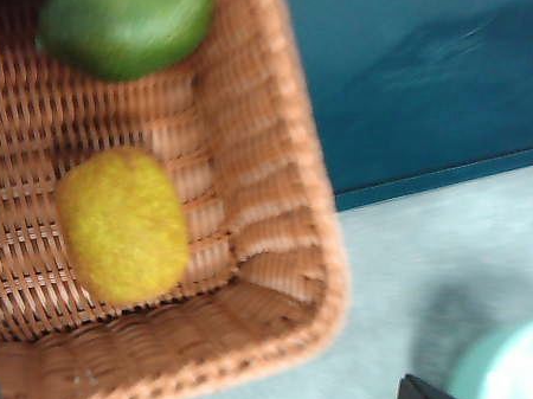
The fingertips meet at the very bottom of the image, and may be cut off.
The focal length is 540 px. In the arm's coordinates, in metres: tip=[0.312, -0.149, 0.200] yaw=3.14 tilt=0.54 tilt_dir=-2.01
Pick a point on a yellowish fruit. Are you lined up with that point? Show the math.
Yellowish fruit: at (123, 226)
Going straight down, the gripper lands at: (143, 366)
Offset right in the image ≈ -0.009 m
Offset up in the image ≈ 0.059 m
Image right, in the arm's axes = (cos(yaw), sin(yaw)) = (cos(3.14), sin(3.14)) = (-1.000, 0.002)
Image up, in the arm's axes = (-sin(yaw), cos(yaw)) = (-0.002, -1.000)
Move = offset right × image right + offset up × image up = -0.009 × (-1.000, 0.002) + 0.059 × (-0.002, -1.000) = (0.009, -0.059) m
New position = tip + move = (0.312, -0.149) + (0.009, -0.059) = (0.321, -0.208) m
Distance to move = √(0.009² + (-0.059)²) = 0.060 m
Lined up (within 0.02 m)? 0.060 ≥ 0.02, so no
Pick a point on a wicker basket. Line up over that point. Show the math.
Wicker basket: at (288, 232)
Going straight down, the gripper lands at: (143, 366)
Offset right in the image ≈ 0.068 m
Offset up in the image ≈ 0.060 m
Image right, in the arm's axes = (cos(yaw), sin(yaw)) = (cos(3.14), sin(3.14)) = (-1.000, 0.002)
Image up, in the arm's axes = (-sin(yaw), cos(yaw)) = (-0.002, -1.000)
Move = offset right × image right + offset up × image up = 0.068 × (-1.000, 0.002) + 0.060 × (-0.002, -1.000) = (-0.068, -0.060) m
New position = tip + move = (0.312, -0.149) + (-0.068, -0.060) = (0.244, -0.209) m
Distance to move = √((-0.068)² + (-0.060)²) = 0.091 m
Lined up already (within 0.02 m)? 0.091 ≥ 0.02, so no
